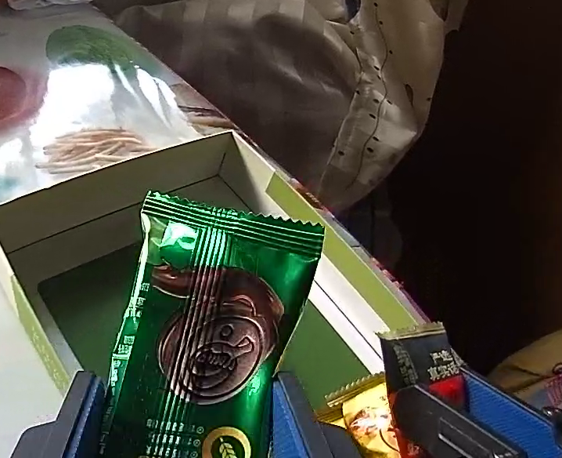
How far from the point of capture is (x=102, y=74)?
336 millimetres

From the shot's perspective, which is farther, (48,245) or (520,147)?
(520,147)

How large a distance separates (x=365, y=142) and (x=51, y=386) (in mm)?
512

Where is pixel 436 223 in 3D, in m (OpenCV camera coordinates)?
(0.317, -0.014, 0.944)

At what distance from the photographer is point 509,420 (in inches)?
6.08

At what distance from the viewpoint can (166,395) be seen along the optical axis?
10.8cm

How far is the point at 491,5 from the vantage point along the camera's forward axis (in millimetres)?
680

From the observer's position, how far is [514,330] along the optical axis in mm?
898

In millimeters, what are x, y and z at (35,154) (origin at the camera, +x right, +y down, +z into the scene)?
(-146, -48, 261)

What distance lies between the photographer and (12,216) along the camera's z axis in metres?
0.193

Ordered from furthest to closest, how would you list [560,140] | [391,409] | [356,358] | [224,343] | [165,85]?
[560,140] → [165,85] → [356,358] → [391,409] → [224,343]

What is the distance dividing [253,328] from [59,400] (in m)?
0.109

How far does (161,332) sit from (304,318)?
138 millimetres

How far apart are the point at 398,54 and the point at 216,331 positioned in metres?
0.546

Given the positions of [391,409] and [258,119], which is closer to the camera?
[391,409]

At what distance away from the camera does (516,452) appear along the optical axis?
0.123 metres

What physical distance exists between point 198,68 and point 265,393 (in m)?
0.529

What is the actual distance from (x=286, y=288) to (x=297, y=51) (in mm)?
515

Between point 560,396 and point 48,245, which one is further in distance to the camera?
point 560,396

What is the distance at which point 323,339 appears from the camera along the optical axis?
241 mm

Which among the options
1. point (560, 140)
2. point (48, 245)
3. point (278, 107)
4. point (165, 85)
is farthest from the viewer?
point (560, 140)

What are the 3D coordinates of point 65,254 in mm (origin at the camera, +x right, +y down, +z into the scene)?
(-105, 12, 218)

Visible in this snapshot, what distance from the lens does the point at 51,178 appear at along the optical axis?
252 mm
